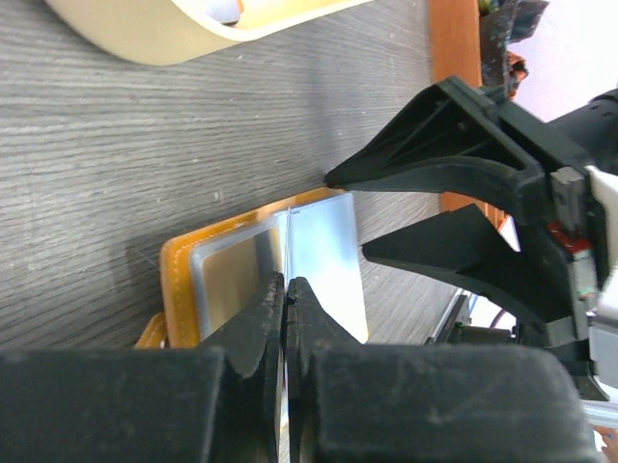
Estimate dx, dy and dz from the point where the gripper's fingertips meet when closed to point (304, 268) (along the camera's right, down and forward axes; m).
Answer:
(0.007, -0.001, 0.053)

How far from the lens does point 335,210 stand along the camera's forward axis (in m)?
0.226

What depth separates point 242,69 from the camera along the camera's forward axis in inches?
7.10

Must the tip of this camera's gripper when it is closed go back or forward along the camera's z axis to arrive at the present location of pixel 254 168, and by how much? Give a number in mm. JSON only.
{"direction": "forward", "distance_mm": 37}

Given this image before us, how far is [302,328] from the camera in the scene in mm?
93

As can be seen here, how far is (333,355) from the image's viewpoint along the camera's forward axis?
0.034 metres

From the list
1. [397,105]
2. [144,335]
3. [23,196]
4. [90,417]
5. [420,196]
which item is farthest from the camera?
[420,196]

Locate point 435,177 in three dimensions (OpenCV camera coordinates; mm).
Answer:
(56, -24, 188)

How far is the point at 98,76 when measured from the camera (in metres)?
0.121

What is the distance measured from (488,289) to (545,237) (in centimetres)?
4.9

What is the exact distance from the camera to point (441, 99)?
214 millimetres

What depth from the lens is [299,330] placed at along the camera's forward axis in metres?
0.091

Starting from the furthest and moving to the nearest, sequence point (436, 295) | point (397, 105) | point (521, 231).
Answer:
point (436, 295)
point (397, 105)
point (521, 231)

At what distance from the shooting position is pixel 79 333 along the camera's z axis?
0.115 metres

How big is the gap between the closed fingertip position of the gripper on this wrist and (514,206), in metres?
0.089

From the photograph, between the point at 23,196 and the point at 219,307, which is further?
the point at 219,307

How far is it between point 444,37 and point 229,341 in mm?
460

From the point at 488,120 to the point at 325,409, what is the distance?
17.3cm

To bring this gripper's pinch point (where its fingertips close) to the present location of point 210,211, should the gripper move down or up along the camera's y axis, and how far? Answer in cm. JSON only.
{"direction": "up", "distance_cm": 2.6}

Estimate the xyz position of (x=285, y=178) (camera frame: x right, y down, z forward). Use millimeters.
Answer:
(-12, -26, 208)

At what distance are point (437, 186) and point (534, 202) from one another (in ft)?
0.152

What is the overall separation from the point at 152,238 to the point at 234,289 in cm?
3.5

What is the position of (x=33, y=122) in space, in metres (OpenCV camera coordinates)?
(-0.072, -0.029, 0.105)

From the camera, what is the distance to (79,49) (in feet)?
0.382

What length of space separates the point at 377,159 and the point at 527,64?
562 mm

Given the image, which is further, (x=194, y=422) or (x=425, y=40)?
(x=425, y=40)

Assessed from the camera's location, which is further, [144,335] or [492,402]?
[144,335]
